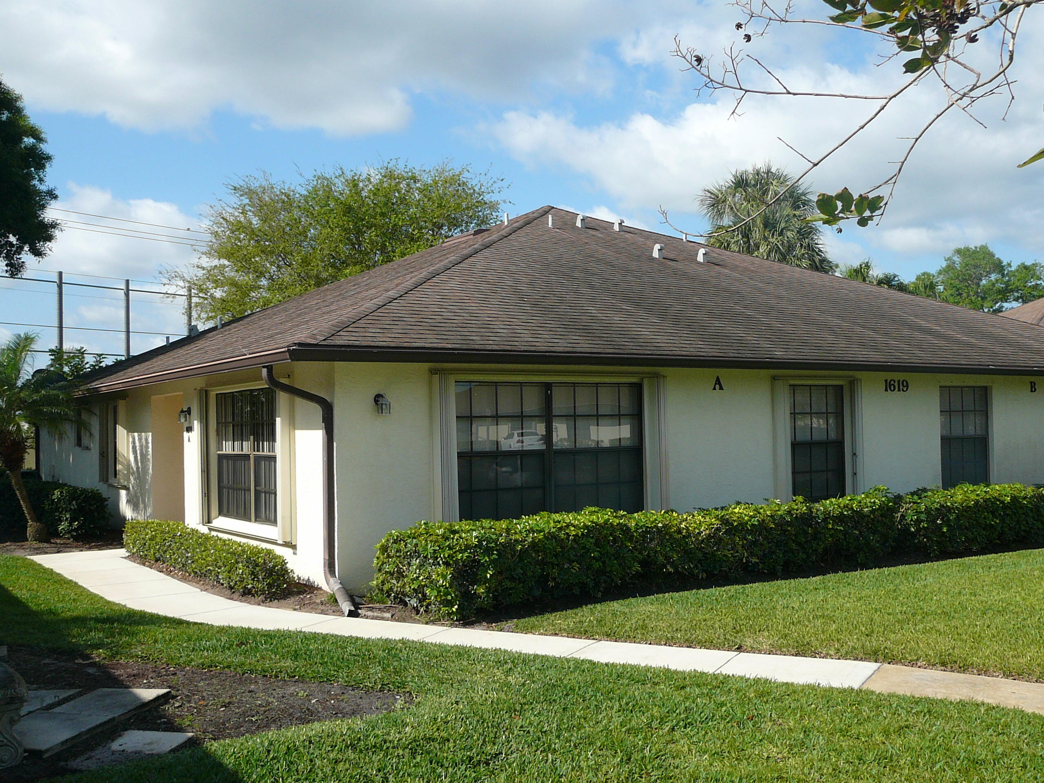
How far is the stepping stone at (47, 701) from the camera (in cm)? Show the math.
Edges: (22, 706), (80, 689)
True span ~ 37.9 cm
Apparent span = sqrt((80 - 22)**2 + (706 - 689)**2) = 60 px
Focal length ~ 870 px
Depth = focal length * true span / apparent span = 870 * 37.9 / 60 = 549.5 cm
